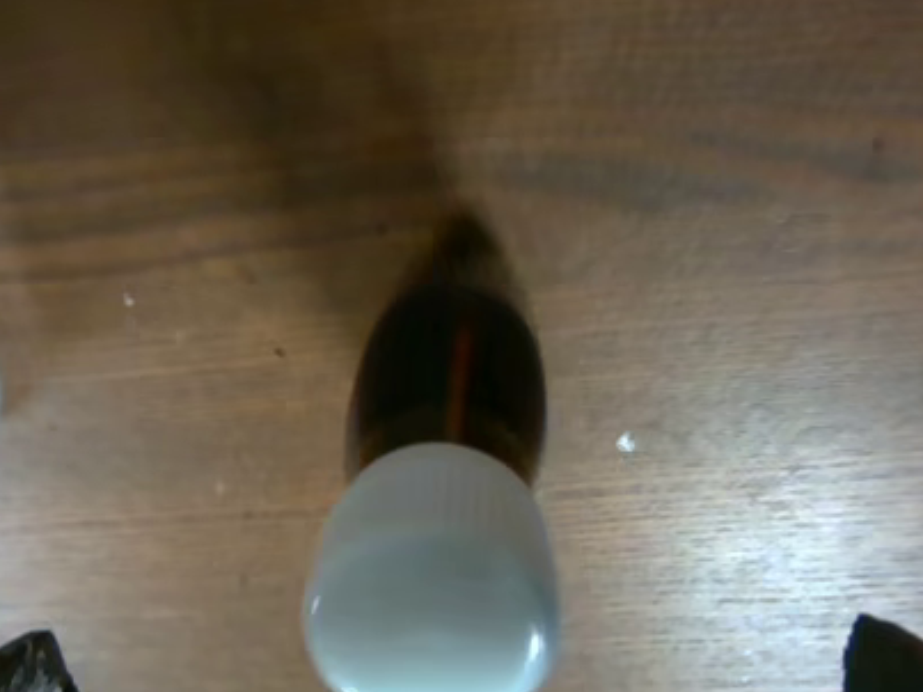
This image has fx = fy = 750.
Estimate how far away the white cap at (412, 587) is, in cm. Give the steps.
Physical size ≈ 2.8 cm
Endpoints: (308, 587), (555, 587)
Apparent size = 555 - 308 = 247 px
Depth = focal length × physical size / apparent size = 750 × 2.8 / 247 = 8.5 cm
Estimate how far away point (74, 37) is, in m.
0.165
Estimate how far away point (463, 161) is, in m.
0.170
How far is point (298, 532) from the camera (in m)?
0.210
